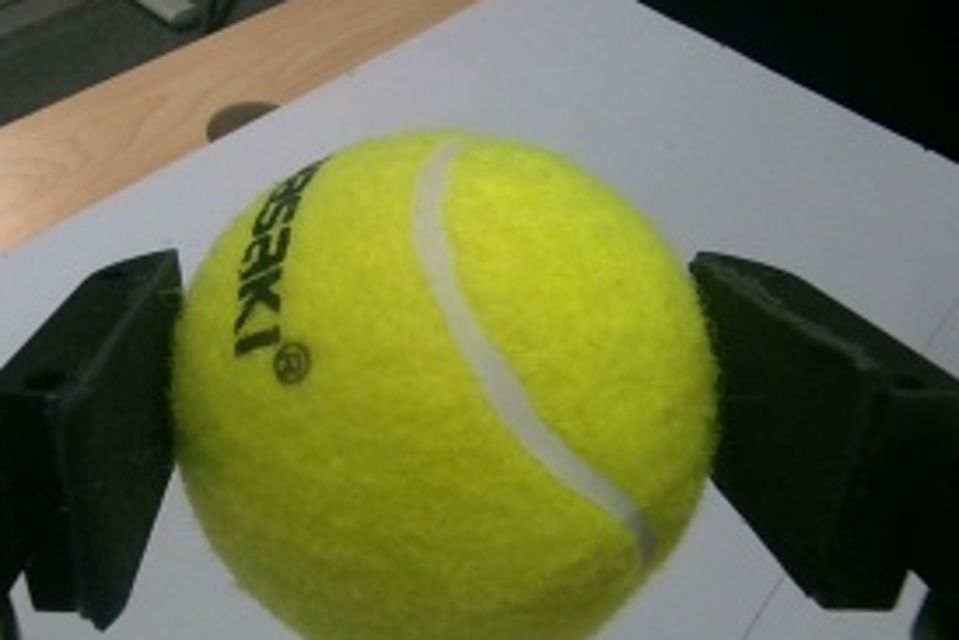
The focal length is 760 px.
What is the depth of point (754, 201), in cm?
37.8
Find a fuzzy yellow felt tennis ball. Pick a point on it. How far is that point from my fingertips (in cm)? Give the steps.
Where the fingertips would meet: pixel (418, 338), depth ≈ 10.8 cm
Fuzzy yellow felt tennis ball: pixel (439, 400), depth ≈ 6.3 cm
Forward = object depth − fingertip depth = 6.3 − 10.8 = -4.5 cm
Right of the fingertips ≈ 0.0 cm
Down from the fingertips ≈ 0.7 cm
Straight-line distance = √(forward² + right² + down²) = √((-4.5)² + 0.0² + 0.7²) = 4.6 cm
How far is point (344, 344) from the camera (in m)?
0.065
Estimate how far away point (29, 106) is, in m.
1.487
